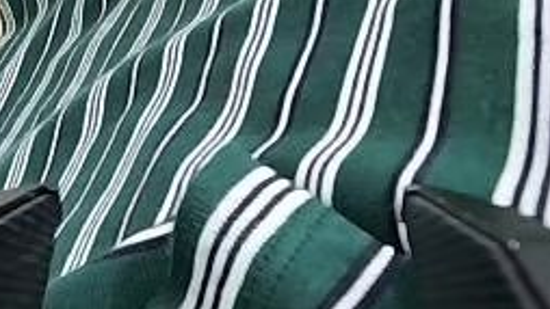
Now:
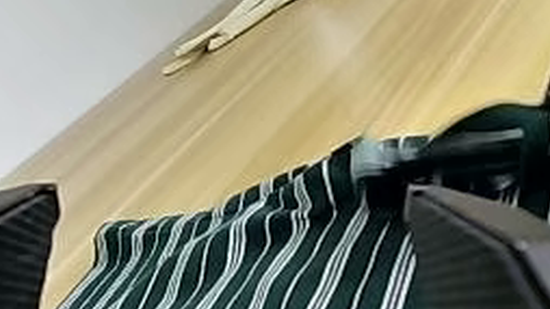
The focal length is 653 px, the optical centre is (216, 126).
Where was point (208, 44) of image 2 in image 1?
out of view
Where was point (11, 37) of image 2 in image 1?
out of view
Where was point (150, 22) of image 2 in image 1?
out of view
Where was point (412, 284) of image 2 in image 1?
out of view
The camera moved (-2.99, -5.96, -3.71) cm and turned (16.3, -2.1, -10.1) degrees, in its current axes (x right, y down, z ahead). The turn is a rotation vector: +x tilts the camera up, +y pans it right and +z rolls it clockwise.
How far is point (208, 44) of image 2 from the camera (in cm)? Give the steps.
Same point in image 1: out of view, so can't triangulate
Estimated depth ≈ 96.4 cm
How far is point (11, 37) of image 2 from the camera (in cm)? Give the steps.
Same point in image 1: out of view, so can't triangulate
Estimated depth ≈ 86.7 cm
